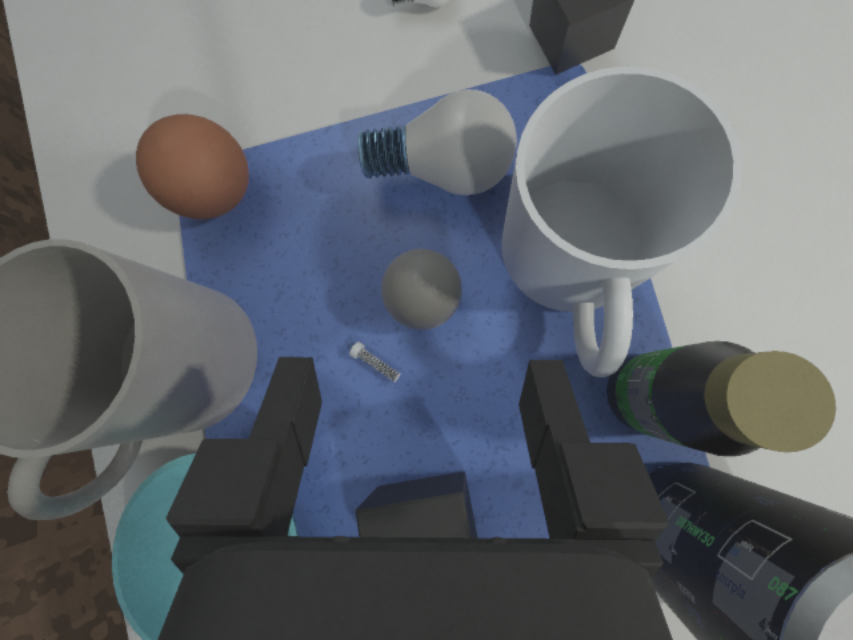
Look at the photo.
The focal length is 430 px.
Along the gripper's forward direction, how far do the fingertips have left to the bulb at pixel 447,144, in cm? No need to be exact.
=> 11 cm
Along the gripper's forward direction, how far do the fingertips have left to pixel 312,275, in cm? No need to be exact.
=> 11 cm
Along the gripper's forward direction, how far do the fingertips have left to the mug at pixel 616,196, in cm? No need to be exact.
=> 13 cm
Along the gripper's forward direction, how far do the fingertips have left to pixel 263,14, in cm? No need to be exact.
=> 26 cm
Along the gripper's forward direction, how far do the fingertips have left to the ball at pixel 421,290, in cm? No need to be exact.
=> 7 cm
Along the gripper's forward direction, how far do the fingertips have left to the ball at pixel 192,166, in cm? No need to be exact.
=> 12 cm
